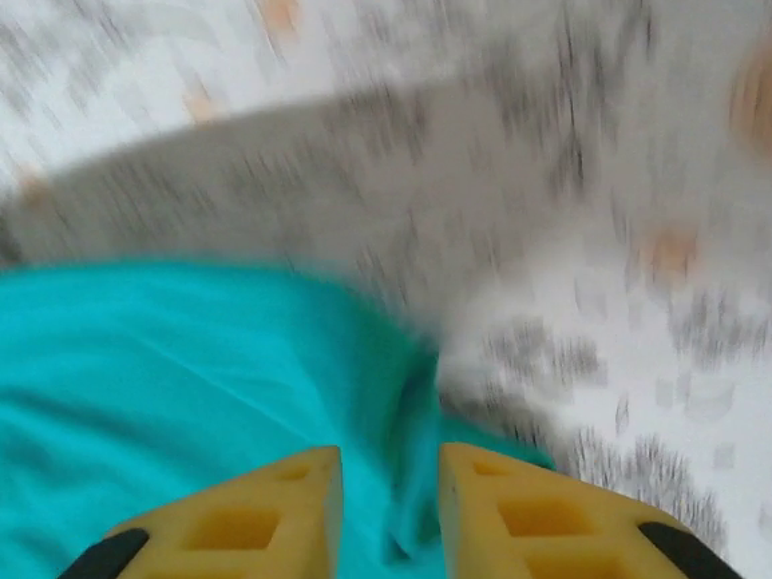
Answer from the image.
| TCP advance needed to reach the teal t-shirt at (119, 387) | 8 cm |
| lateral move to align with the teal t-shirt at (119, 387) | Left: 9 cm |
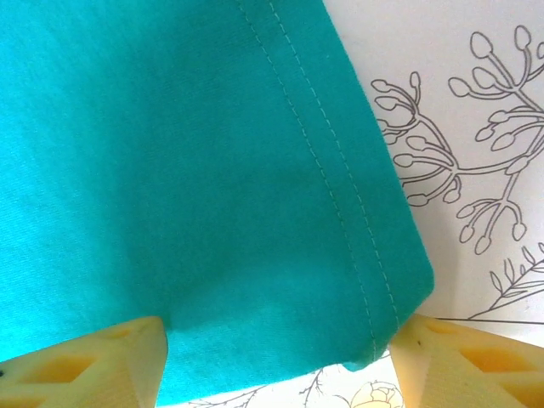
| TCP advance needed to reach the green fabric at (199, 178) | 1 cm |
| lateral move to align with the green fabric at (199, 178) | Left: 2 cm |
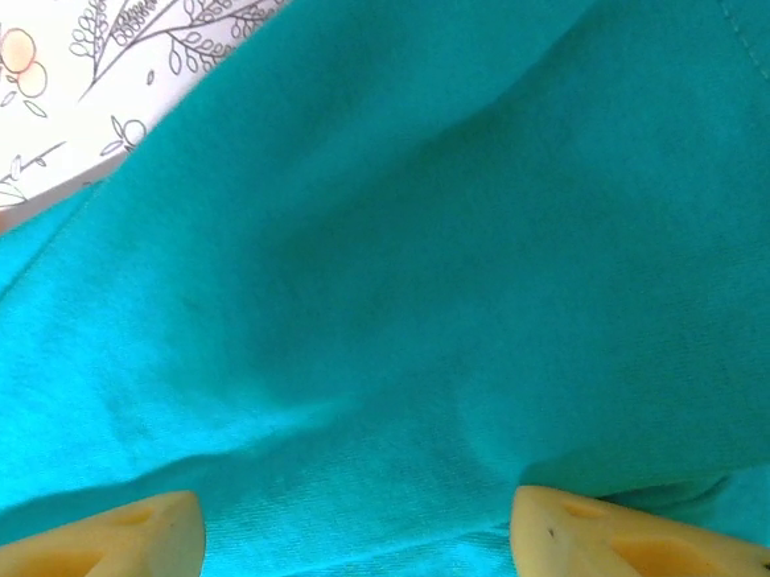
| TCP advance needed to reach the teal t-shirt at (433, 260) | 2 cm |
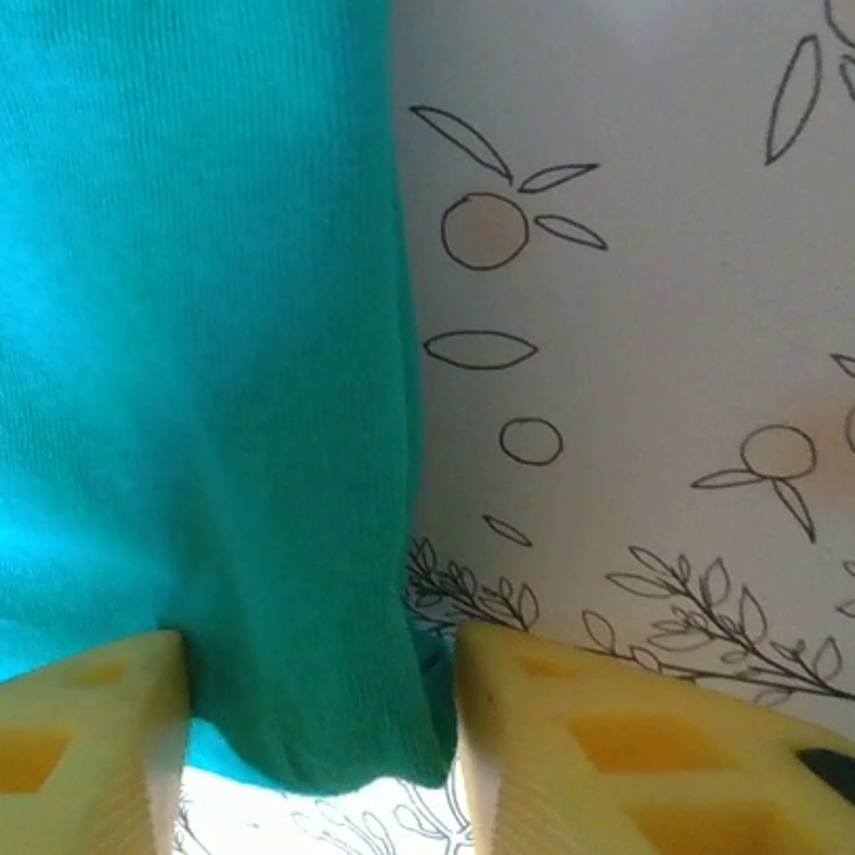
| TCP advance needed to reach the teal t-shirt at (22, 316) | 3 cm |
